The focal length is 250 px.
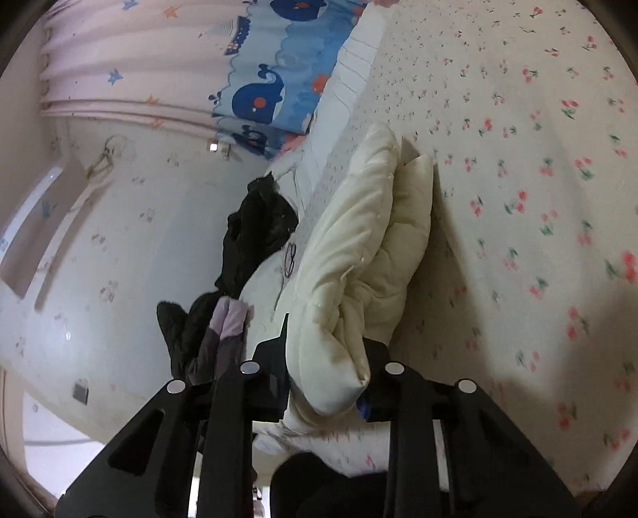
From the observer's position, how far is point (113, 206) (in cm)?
113.9

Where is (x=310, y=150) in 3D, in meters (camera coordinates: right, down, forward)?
(-0.025, -0.421, 0.890)

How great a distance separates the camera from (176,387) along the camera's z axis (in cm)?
6.7

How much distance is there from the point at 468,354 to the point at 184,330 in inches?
32.41

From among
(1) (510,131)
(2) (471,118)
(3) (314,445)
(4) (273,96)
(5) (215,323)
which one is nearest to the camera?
(1) (510,131)

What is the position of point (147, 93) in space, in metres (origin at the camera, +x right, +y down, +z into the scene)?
(-0.870, -0.850, 0.815)

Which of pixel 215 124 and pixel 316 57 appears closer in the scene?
pixel 316 57

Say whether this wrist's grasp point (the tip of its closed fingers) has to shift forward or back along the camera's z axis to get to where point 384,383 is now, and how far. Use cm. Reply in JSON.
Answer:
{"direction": "back", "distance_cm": 5.3}

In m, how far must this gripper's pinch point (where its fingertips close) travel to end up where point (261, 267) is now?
0.876

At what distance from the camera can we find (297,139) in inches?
42.76

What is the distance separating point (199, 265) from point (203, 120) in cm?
76.9

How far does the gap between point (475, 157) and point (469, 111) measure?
2.27 inches

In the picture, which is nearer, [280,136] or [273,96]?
[273,96]

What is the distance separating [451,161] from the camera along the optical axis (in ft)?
0.659

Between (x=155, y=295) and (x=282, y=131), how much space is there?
1052 millimetres

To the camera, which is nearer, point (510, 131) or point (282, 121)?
point (510, 131)

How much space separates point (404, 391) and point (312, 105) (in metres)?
1.141

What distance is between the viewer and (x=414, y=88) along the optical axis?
0.952 ft

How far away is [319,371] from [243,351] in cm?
72.9

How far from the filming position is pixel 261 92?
90.2 cm

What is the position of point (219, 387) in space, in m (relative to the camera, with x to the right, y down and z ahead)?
(-0.032, 0.042, 0.069)

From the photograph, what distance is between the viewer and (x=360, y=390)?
7.3cm

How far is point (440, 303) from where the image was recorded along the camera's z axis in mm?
180

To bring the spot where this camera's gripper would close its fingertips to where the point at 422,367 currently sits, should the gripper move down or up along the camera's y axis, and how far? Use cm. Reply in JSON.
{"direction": "down", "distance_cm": 5.3}

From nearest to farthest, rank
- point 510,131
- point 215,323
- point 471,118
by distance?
point 510,131
point 471,118
point 215,323

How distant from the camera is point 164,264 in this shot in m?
1.132

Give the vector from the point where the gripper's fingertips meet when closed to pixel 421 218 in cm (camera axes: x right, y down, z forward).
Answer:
(7.9, -6.8, 4.6)
